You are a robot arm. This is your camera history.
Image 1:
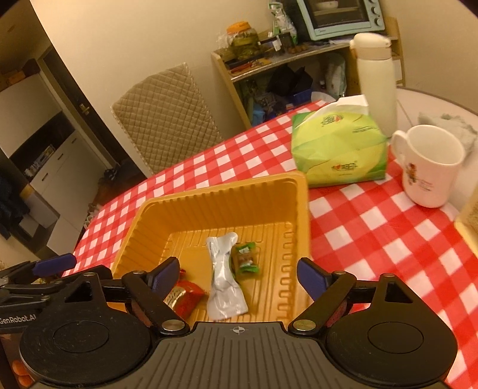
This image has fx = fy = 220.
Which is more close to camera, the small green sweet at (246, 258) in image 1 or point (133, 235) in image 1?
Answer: The small green sweet at (246, 258) in image 1.
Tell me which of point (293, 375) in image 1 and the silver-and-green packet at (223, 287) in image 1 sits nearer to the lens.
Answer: Point (293, 375) in image 1.
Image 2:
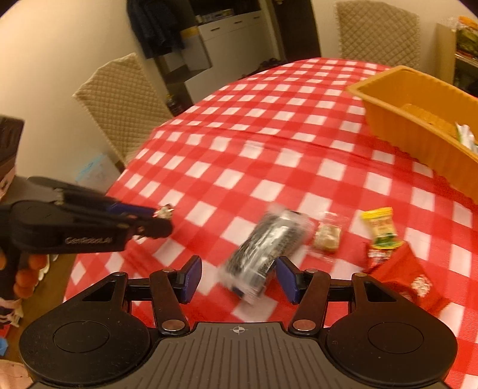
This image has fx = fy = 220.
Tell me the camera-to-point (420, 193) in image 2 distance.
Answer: 178 millimeters.
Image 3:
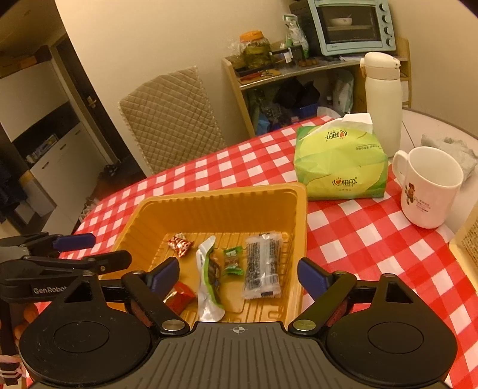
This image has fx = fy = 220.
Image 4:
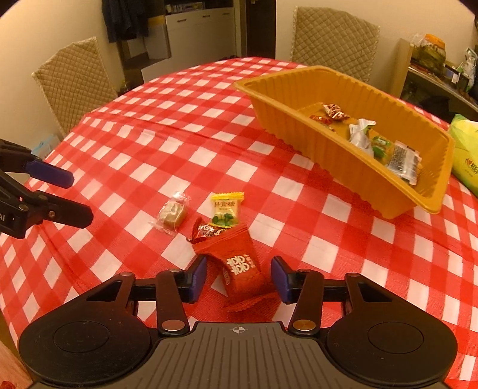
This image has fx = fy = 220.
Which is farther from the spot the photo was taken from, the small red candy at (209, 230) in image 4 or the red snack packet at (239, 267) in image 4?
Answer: The small red candy.
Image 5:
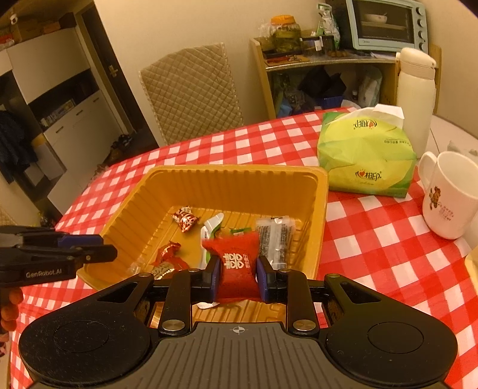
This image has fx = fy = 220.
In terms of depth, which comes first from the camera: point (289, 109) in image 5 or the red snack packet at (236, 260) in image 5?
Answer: The red snack packet at (236, 260) in image 5.
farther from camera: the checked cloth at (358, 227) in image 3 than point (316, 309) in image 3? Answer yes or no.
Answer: Yes.
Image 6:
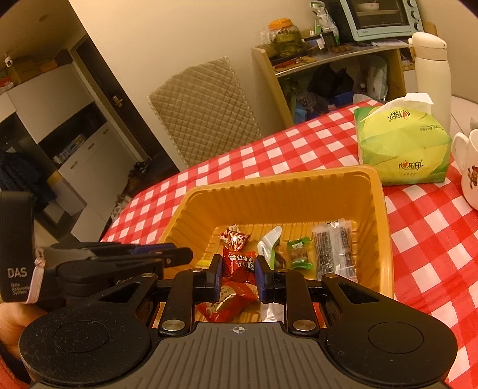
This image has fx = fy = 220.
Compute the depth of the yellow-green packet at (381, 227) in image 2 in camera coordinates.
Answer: 166 millimeters.
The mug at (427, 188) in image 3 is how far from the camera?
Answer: 184 millimeters.
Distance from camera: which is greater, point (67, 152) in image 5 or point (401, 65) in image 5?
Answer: Point (67, 152) in image 5.
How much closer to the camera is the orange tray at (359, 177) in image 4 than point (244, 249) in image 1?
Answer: 85 millimeters.
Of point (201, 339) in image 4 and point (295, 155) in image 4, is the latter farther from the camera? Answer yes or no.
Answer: Yes.
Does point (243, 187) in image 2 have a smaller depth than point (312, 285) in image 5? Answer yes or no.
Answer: No.
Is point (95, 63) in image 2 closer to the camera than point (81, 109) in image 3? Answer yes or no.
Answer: Yes.
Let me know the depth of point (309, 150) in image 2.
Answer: 261 millimeters.
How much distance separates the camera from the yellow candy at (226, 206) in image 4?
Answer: 206 millimeters.
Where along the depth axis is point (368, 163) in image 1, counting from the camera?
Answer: 255 millimeters.
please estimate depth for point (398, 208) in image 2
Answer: 179 millimeters.
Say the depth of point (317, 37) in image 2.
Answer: 2150 millimeters.
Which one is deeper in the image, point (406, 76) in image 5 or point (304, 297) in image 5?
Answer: Point (406, 76) in image 5.
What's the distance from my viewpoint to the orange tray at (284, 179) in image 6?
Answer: 266 millimeters.
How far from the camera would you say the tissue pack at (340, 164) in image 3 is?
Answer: 267 millimeters.
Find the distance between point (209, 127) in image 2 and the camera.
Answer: 364 millimeters.
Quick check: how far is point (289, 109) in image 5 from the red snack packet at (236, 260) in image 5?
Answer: 944 millimeters.
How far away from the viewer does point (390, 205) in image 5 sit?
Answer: 250 millimeters.
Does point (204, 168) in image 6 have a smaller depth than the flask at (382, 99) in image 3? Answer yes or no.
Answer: No.
